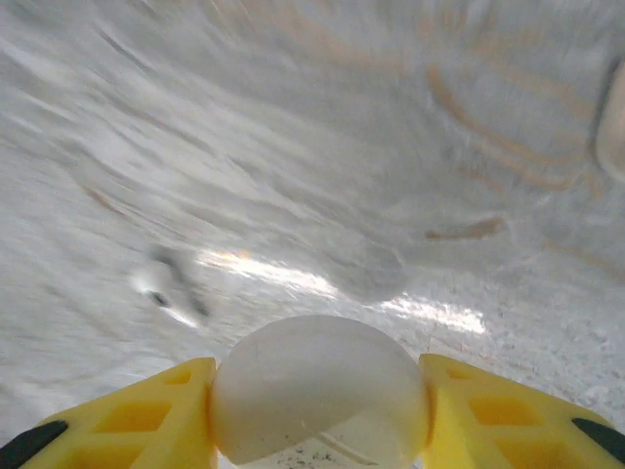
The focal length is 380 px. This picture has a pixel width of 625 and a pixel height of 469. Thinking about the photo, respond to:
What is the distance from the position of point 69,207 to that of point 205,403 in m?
0.119

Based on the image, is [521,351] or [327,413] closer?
[327,413]

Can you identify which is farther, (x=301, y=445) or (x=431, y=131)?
(x=431, y=131)

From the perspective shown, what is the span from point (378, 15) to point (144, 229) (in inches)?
4.43

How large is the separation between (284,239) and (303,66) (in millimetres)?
57

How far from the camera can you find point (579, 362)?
12.3cm

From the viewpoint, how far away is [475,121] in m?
0.110

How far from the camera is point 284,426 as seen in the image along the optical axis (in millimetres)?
71

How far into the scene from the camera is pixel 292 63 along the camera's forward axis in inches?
4.64

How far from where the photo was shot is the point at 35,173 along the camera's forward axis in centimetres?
15.5

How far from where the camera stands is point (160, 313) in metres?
0.160

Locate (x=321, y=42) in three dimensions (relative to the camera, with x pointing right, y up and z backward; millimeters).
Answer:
(2, 58, -114)

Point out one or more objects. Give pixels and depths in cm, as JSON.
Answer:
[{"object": "blurred earbud", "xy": [156, 281], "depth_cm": 15.6}, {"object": "round cream disc", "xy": [320, 401], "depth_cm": 7.0}]

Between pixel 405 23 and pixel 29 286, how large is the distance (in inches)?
7.52

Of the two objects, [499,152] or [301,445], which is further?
[499,152]

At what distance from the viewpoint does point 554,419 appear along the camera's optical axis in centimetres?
6.6

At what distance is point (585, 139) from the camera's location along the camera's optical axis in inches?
4.13

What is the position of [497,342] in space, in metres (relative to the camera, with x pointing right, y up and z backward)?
(0.062, -0.036, -0.128)
